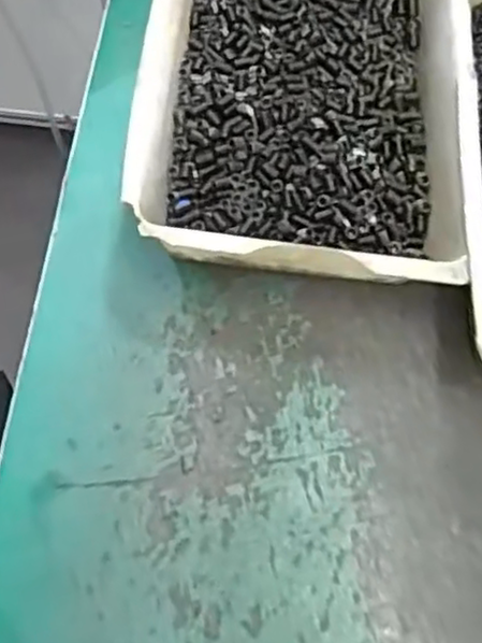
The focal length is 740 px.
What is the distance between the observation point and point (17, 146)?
3.737 ft

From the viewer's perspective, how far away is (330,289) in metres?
0.335

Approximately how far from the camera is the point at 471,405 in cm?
32.0

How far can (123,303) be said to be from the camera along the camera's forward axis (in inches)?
12.97

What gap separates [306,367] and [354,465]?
41 millimetres

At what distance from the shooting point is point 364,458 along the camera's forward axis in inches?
12.40

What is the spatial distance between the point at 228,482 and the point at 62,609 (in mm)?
75

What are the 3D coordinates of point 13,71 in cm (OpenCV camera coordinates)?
(-31.4, -34.1, 95.2)

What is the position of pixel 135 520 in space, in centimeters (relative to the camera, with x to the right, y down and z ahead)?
(-4.2, 7.3, 30.9)

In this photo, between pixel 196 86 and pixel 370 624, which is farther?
pixel 196 86

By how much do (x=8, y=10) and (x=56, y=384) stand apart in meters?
0.713

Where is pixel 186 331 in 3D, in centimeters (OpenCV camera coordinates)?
(-2.4, 0.2, 32.8)

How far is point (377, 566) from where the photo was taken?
0.306m

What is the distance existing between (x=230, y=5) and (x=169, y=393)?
0.187 metres

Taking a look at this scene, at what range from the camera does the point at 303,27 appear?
35.3 cm

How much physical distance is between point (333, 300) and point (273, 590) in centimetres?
11.3

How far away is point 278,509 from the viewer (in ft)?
1.017

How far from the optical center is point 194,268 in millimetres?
334

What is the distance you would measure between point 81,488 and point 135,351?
0.057m

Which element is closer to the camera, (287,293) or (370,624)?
(370,624)
